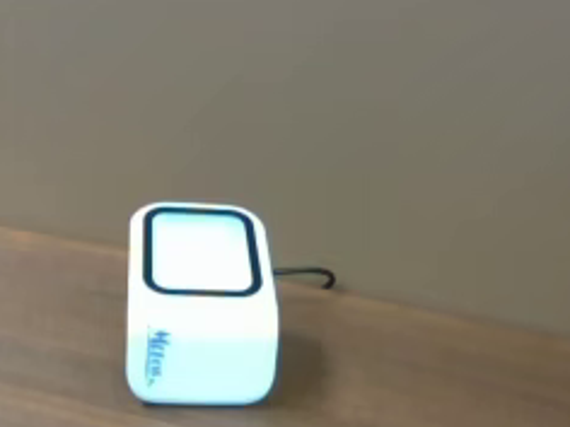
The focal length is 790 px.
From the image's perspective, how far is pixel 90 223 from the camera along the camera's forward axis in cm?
68.1

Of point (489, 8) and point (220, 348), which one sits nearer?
point (220, 348)

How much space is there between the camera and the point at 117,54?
0.630 meters

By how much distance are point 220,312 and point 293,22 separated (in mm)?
245

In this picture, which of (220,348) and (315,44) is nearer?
(220,348)

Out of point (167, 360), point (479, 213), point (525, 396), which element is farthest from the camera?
point (479, 213)

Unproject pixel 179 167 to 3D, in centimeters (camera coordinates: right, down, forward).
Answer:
(-8.7, -3.6, 64.6)

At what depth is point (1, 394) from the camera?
445 millimetres

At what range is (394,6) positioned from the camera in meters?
0.572

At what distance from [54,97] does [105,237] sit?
0.125 metres

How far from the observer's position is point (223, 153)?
2.082 feet

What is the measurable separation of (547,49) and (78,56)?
0.354 m

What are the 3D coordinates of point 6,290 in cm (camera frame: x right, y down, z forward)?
(-21.0, 5.8, 57.5)

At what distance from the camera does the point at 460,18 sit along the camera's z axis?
56.5 centimetres

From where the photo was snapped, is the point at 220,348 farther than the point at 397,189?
No

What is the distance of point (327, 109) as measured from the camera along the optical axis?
60.6 cm

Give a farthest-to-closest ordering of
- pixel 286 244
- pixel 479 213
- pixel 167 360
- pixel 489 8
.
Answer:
pixel 286 244
pixel 479 213
pixel 489 8
pixel 167 360

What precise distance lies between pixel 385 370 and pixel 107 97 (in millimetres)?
314

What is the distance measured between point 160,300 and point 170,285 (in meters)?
0.014

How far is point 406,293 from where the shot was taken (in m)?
0.635

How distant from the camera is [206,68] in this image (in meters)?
0.617

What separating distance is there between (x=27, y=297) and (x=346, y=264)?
251 millimetres

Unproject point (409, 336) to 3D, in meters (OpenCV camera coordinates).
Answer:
(0.091, 0.091, 0.576)
